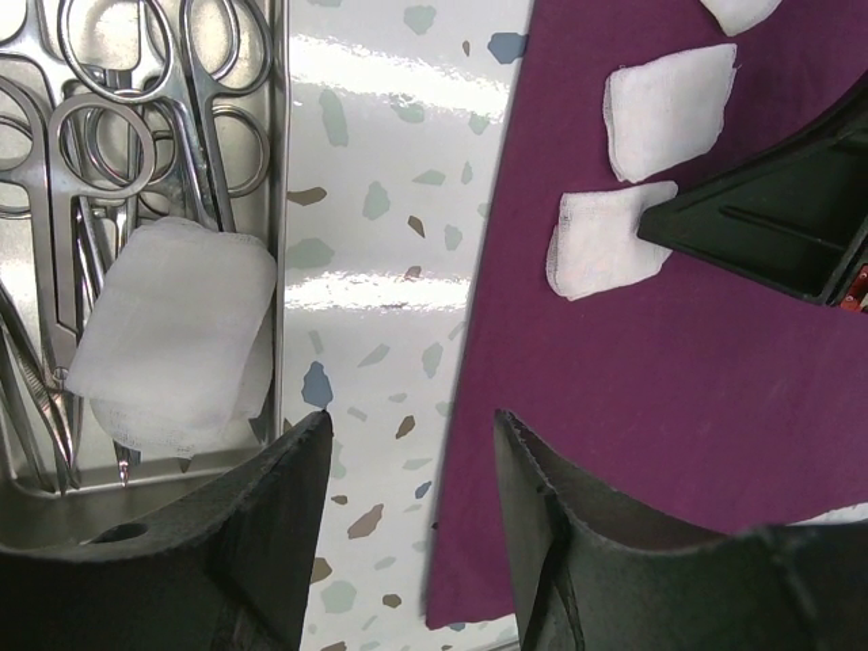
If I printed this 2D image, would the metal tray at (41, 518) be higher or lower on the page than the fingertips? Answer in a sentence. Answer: In the 2D image, the metal tray at (41, 518) appears lower than the fingertips.
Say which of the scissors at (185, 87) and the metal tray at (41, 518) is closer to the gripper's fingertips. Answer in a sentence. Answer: The jaws are nearer to one of the scissors at (185, 87) and the metal tray, namely the scissors.
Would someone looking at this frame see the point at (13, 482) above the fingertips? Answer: No.
